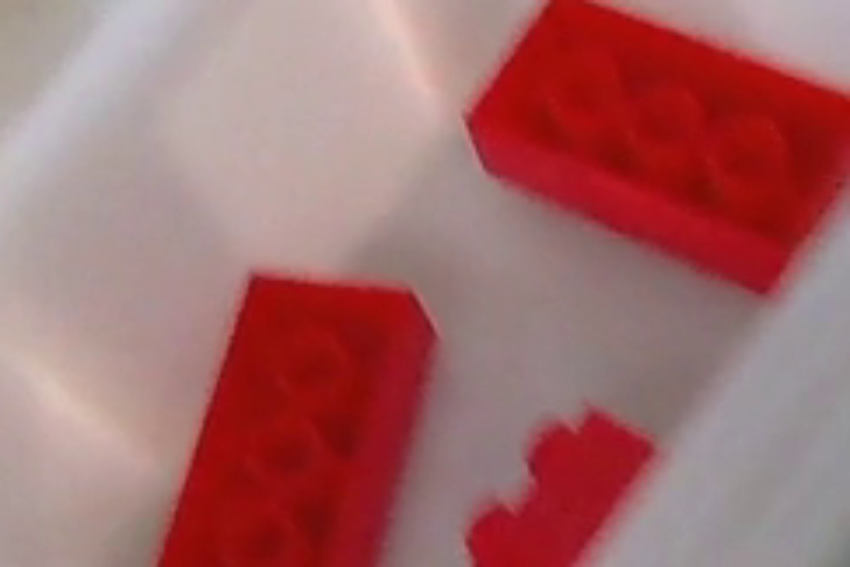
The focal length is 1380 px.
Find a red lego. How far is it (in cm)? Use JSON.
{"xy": [313, 407], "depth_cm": 23.6}
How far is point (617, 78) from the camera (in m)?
0.24
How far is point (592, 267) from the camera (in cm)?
25.4
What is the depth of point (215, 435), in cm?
23.8
